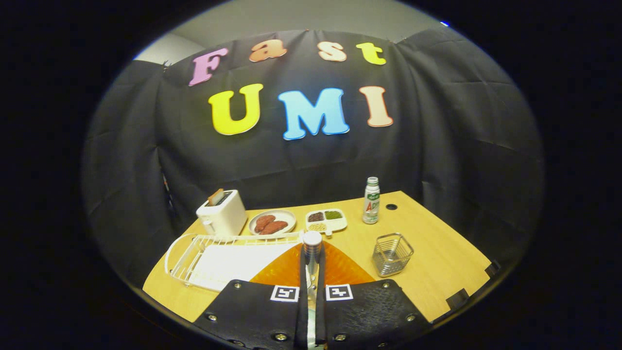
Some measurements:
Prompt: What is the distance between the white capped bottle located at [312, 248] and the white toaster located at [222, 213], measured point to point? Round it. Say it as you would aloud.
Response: nineteen inches

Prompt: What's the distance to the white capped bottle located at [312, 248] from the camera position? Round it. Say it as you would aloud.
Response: four inches

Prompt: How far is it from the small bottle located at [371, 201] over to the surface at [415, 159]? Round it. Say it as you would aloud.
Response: twenty-six inches

